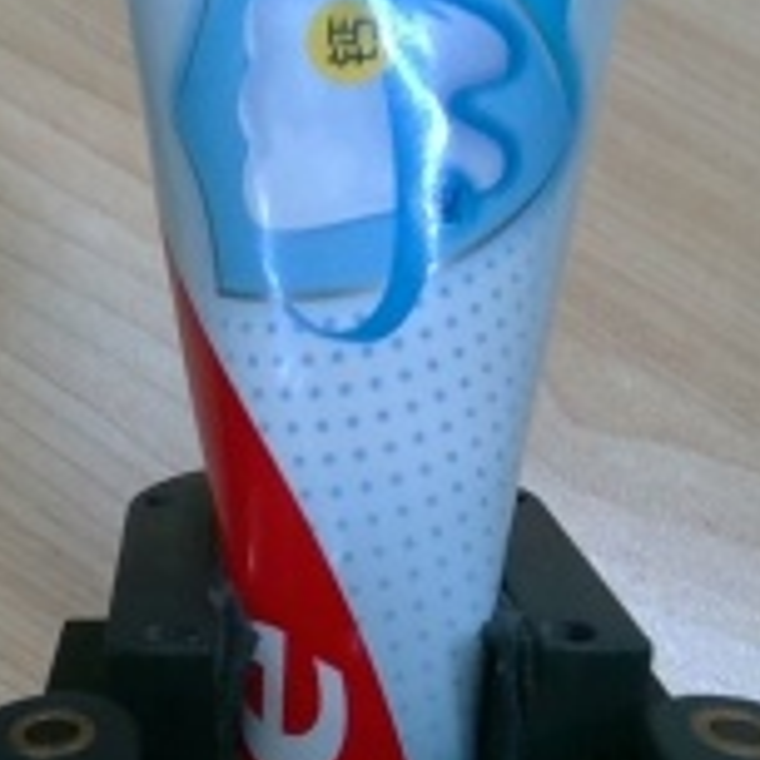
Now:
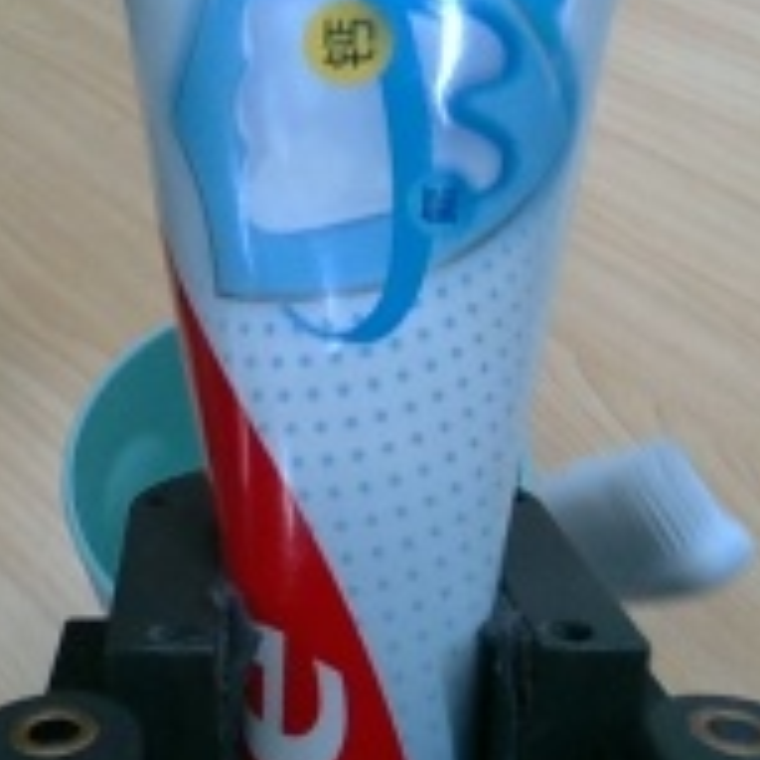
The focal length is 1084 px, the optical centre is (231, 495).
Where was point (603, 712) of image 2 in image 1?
on the gripper
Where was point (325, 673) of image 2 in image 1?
moved
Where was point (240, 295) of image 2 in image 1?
moved
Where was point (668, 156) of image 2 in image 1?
out of view
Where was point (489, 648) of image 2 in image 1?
on the gripper
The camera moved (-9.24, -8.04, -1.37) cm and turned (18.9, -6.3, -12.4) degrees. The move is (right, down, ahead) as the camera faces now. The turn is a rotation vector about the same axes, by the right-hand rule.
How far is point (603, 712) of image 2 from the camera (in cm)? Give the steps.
Same point in image 1: it moves with the camera, so can't triangulate
Estimated depth: about 7.4 cm
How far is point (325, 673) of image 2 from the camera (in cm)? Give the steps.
Same point in image 1: it moved, so can't triangulate
Estimated depth: about 7.5 cm
